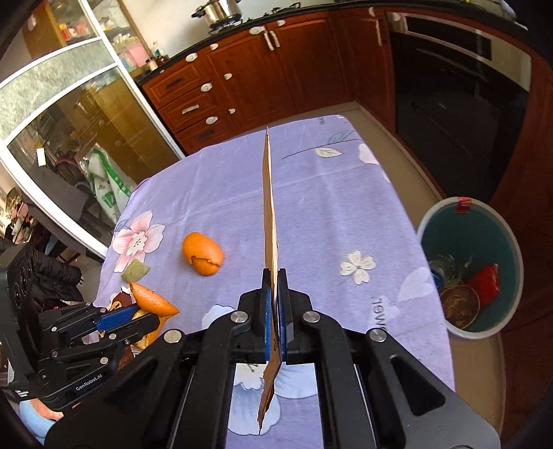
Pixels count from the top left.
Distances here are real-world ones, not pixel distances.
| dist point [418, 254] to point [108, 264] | 0.58 m |
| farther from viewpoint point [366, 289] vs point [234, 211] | point [234, 211] |
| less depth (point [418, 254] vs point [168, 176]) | point [418, 254] |
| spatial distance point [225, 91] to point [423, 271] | 1.32 m |
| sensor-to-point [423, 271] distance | 0.19 m |
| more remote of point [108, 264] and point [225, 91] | point [225, 91] |
